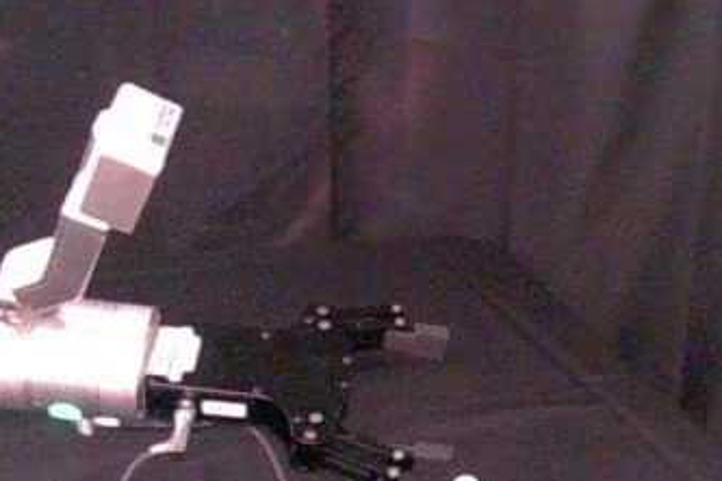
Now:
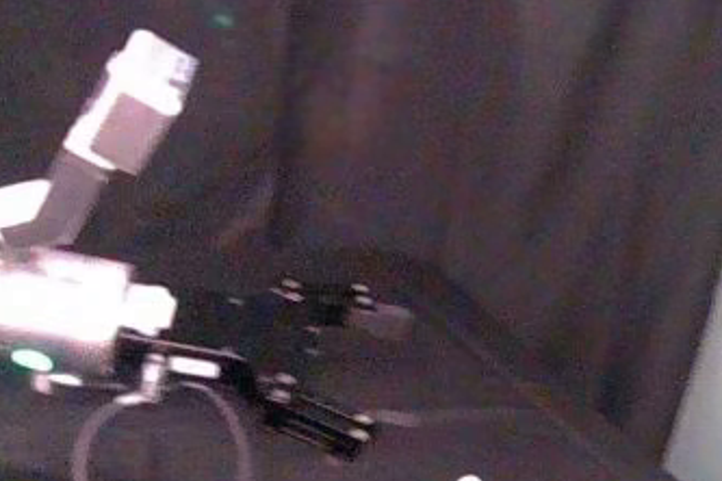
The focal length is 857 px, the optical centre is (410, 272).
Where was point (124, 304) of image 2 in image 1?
[148, 351]
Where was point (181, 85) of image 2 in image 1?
[163, 140]
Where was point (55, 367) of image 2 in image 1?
[91, 415]
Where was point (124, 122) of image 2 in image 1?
[110, 184]
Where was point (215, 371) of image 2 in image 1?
[246, 412]
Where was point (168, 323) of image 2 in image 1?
[193, 367]
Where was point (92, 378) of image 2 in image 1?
[130, 421]
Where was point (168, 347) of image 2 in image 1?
[195, 392]
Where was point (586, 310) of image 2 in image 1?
[664, 283]
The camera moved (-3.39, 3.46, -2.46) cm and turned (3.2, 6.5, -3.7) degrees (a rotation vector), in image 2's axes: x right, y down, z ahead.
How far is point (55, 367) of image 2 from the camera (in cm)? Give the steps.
Match in image 1: (91, 415)
Lens distortion: small
Without the rotation = (91, 415) rotated by (-3.2, -6.5, 3.7) degrees = (-40, 448)
Shift in x = -40 - 55 = -95 px
Pixels from centre = -40 - 410 = -450 px
Depth = (focal length * move right - pixels from centre * move ahead) / shift = (857 * (-3.39) - (-450) * (-2.46)) / (-95) = (-2905.23 - 1107) / (-95) = -4012.23 / (-95) = 42.2 cm
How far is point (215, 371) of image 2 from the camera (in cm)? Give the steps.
Match in image 1: (246, 412)
Lens distortion: small
Without the rotation = (246, 412) rotated by (-3.2, -6.5, 3.7) degrees = (129, 452)
Shift in x = 129 - 215 = -86 px
Pixels from centre = 129 - 410 = -281 px
Depth = (focal length * move right - pixels from centre * move ahead) / shift = (857 * (-3.39) - (-281) * (-2.46)) / (-86) = (-2905.23 - 691.26) / (-86) = -3596.49 / (-86) = 41.8 cm
